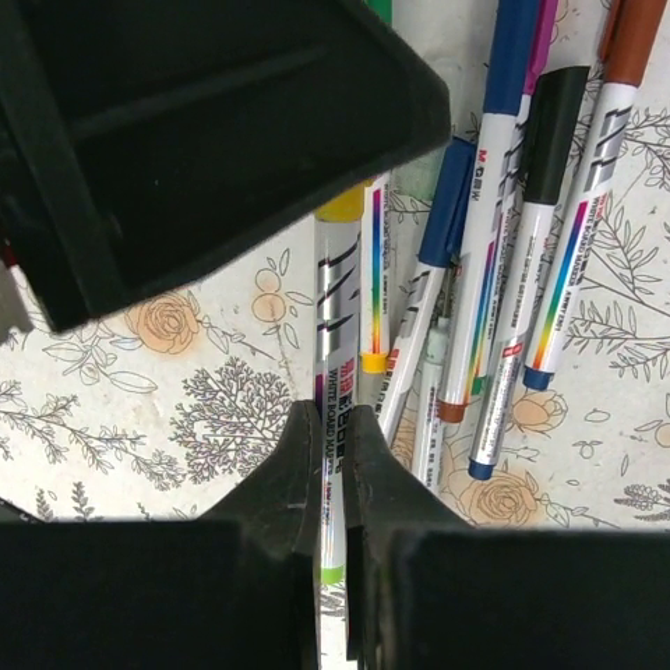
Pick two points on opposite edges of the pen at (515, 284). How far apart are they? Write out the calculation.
Real span ≈ 13.7 cm
Opposite edges: (472, 476), (564, 69)
Apparent span = sqrt((564 - 472)^2 + (476 - 69)^2) = 417 px
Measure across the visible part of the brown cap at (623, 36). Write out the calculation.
Real span ≈ 1.4 cm
Opposite edges: (605, 31), (651, 46)
Apparent span = sqrt((651 - 605)^2 + (46 - 31)^2) = 48 px
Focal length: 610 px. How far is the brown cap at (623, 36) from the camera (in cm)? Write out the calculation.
Distance = focal length * real span / apparent span = 610 * 1.4 / 48 = 17.8 cm
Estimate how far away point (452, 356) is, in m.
0.202
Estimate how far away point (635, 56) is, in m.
0.175
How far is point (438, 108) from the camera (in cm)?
11.7
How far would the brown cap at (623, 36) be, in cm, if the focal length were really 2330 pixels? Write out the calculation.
Distance = focal length * real span / apparent span = 2330 * 1.4 / 48 = 68.0 cm
